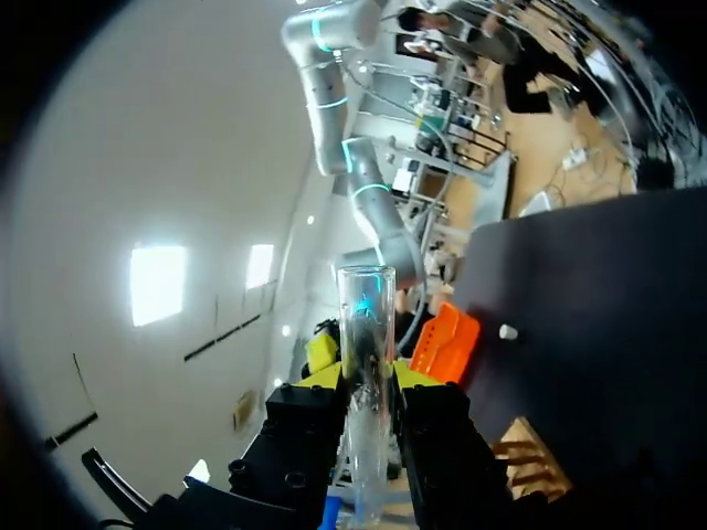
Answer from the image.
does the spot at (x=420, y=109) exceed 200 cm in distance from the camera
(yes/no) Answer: yes
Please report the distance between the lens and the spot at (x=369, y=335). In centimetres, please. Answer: Estimated at 9.7 cm.
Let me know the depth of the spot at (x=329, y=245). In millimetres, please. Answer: Roughly 5366 mm from the viewpoint.
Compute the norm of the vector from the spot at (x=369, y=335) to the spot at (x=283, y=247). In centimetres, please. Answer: Roughly 405.0 cm in a straight line.
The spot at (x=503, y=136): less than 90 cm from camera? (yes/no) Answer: no
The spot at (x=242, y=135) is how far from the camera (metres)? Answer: The depth is 1.844 m.
